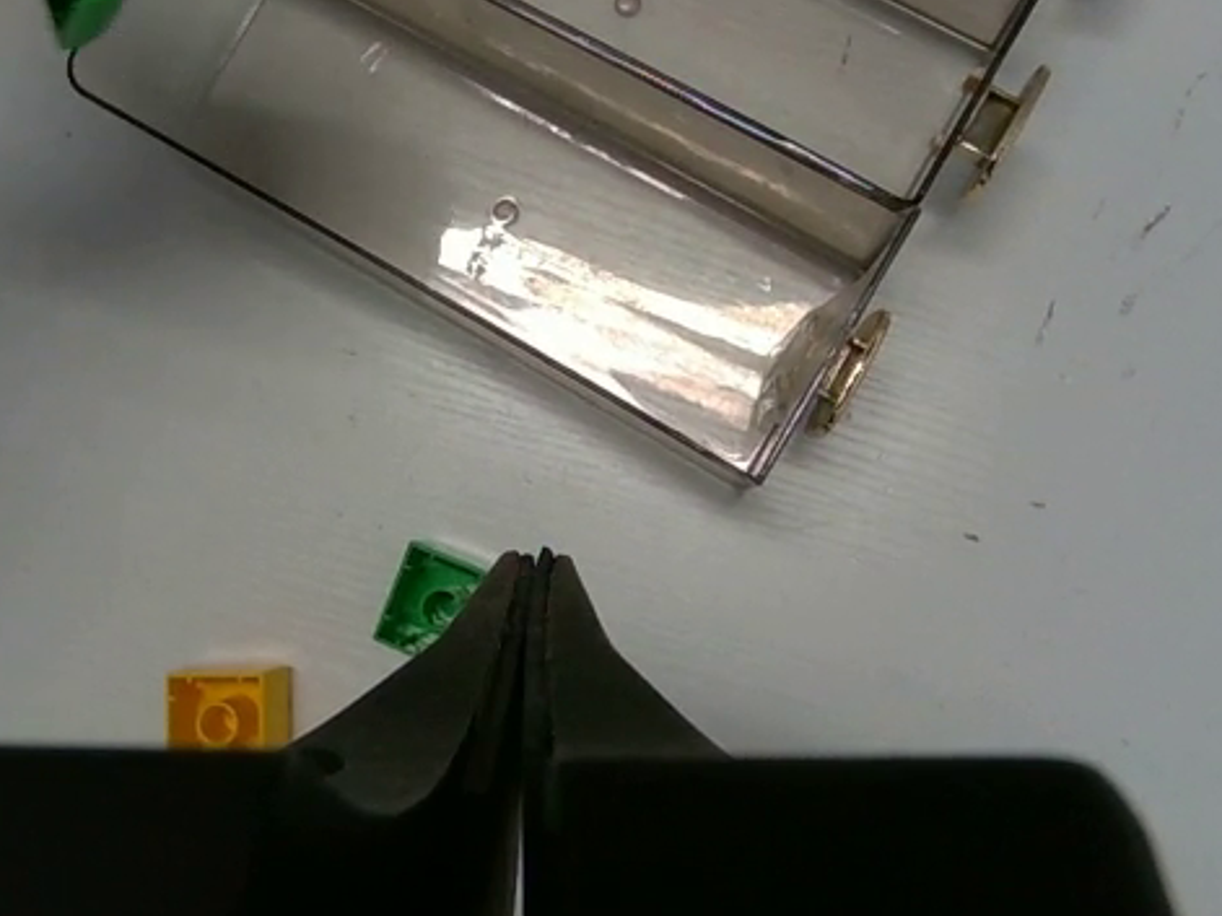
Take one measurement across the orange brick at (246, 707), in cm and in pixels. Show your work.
Physical span ≈ 3.7 cm
Opposite edges: (167, 707), (291, 707)
Span in the image = 291 - 167 = 124 px
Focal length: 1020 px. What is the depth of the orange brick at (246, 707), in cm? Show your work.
Depth = focal length * physical span / span in the image = 1020 * 3.7 / 124 = 30.4 cm
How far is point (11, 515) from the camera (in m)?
0.34
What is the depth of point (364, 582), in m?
0.33
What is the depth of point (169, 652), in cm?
33.1
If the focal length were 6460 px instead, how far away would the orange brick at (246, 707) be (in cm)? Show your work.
Depth = focal length * physical span / span in the image = 6460 * 3.7 / 124 = 192.8 cm
